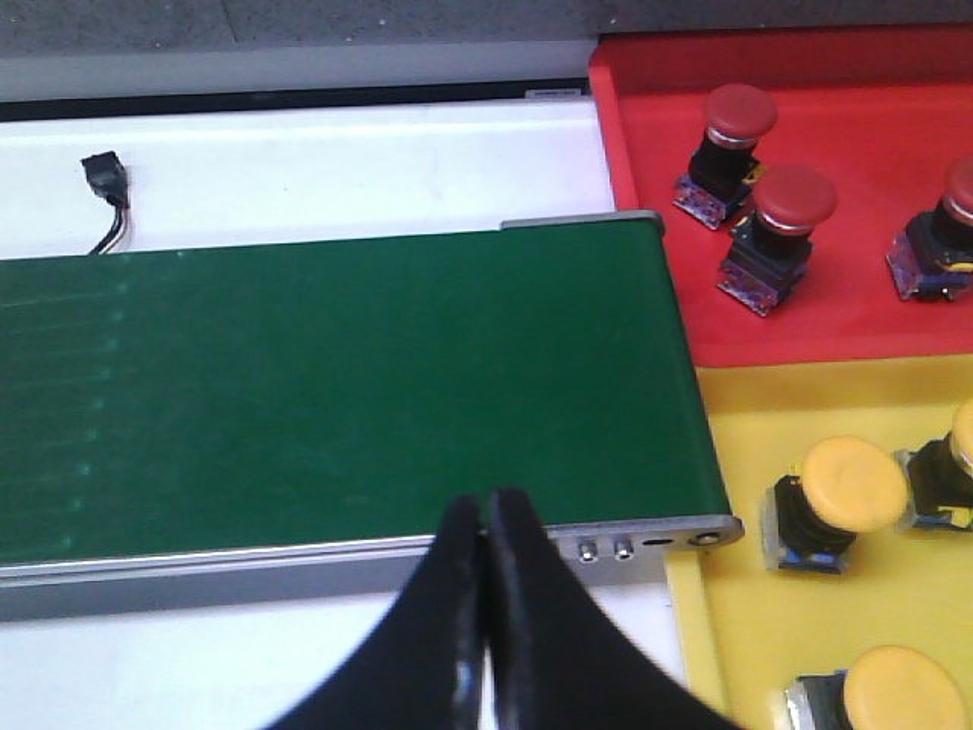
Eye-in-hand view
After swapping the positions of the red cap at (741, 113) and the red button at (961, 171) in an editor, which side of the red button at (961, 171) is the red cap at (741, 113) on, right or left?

right

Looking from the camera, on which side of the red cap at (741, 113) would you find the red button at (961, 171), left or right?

right

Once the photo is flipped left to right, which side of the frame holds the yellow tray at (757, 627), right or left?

left

